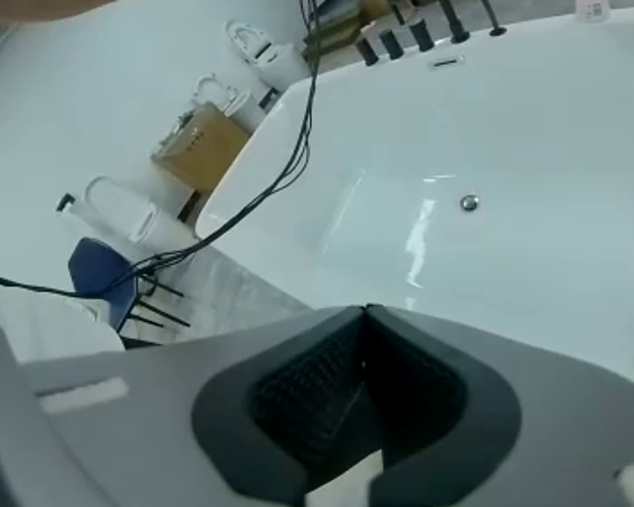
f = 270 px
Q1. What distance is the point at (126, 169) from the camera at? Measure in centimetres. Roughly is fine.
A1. 232

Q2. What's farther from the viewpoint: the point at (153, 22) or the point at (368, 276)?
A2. point at (153, 22)

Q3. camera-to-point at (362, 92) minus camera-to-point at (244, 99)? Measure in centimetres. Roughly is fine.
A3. -150

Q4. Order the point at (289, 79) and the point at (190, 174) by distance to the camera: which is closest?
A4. point at (190, 174)

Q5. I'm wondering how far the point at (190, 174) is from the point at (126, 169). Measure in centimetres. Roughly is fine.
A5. 83

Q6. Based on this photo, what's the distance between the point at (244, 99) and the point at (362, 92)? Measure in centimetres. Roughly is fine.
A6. 195

